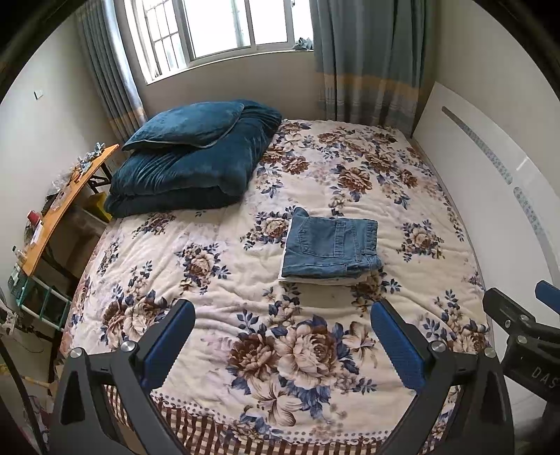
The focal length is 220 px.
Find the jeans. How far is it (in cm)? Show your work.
Location: (321, 247)
Edges: (286, 241), (376, 254)
Size in pixels = √((376 - 286)² + (254 - 241)²) = 91 px
True size ≈ 26.8 cm
Depth = focal length × true size / size in pixels = 220 × 26.8 / 91 = 64.8 cm
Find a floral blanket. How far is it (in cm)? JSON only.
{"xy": [279, 368], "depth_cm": 49.4}
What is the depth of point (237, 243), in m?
0.76
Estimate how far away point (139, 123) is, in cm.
141.0
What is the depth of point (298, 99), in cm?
133.7
